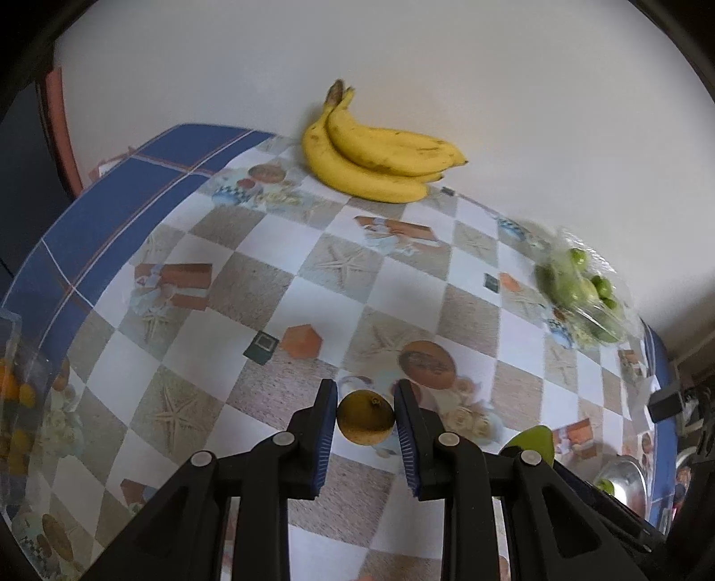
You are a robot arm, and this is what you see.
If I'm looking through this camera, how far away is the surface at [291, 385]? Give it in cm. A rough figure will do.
19 centimetres

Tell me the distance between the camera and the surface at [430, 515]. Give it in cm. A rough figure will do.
16 centimetres

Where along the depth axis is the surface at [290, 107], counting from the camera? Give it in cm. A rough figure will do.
33 centimetres

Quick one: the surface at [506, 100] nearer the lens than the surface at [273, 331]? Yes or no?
No

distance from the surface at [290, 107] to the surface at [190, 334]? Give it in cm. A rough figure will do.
37 centimetres

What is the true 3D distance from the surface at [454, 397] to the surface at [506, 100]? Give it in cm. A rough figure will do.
37 centimetres

